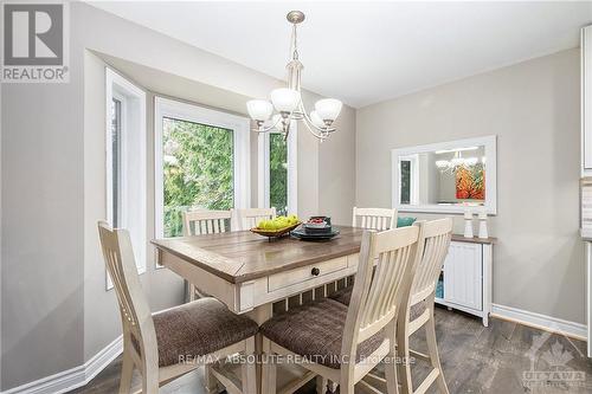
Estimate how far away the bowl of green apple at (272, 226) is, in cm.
165.2
